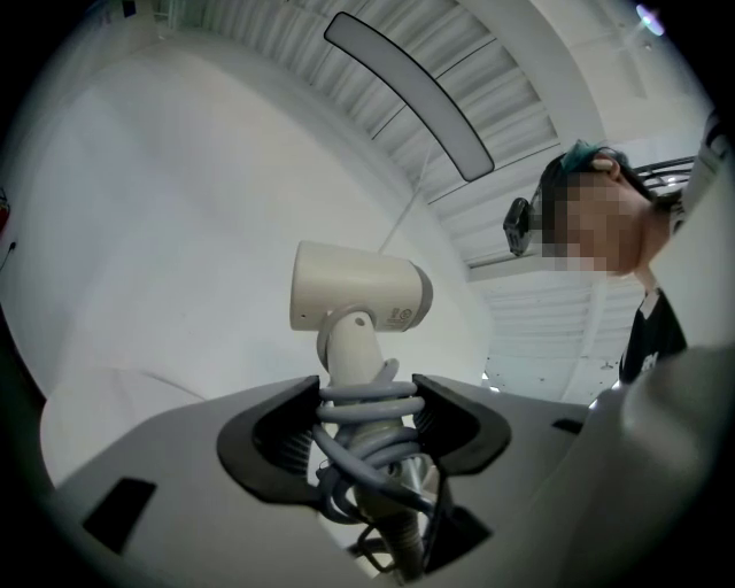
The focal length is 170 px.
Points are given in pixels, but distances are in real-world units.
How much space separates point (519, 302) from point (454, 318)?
40.62 inches

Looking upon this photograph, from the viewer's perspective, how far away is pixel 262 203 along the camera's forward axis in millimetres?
676

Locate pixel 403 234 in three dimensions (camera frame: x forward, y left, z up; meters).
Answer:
(1.157, -0.272, 0.410)

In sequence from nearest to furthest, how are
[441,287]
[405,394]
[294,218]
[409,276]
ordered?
[405,394] → [409,276] → [294,218] → [441,287]

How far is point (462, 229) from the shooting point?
145.6cm

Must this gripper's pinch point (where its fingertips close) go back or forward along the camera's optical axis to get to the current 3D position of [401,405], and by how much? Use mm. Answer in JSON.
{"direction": "back", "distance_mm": 39}

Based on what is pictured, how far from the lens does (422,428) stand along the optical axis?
0.074 m

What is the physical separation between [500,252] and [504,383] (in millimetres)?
3563

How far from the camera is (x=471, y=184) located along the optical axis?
3.627ft

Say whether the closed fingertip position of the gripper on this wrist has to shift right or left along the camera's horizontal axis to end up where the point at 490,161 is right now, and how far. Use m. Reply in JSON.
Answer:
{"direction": "right", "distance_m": 0.651}

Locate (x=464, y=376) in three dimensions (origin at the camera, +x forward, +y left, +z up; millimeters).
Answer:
(1412, -941, -780)

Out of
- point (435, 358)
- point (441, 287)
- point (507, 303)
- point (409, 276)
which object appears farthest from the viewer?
point (507, 303)

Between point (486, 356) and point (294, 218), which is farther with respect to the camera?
point (486, 356)

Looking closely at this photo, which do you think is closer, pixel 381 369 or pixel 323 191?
pixel 381 369

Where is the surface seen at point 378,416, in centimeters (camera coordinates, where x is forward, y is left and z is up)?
(6.8, -0.6, -5.5)

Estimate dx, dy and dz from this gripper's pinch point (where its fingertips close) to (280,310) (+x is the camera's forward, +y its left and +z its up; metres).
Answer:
(0.565, 0.355, -0.018)

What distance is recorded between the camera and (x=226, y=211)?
0.586 meters

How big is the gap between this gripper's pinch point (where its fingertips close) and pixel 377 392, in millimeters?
33

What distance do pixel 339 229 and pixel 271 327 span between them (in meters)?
0.588

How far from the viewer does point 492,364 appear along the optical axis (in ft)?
9.274

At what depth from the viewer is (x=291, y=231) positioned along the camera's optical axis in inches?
29.09

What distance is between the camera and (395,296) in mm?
117

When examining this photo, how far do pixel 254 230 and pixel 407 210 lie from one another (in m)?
1.039

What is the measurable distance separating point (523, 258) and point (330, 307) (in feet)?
6.512

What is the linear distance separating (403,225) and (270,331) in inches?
41.65

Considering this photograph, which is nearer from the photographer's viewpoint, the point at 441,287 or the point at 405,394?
the point at 405,394

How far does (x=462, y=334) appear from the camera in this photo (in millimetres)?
1443
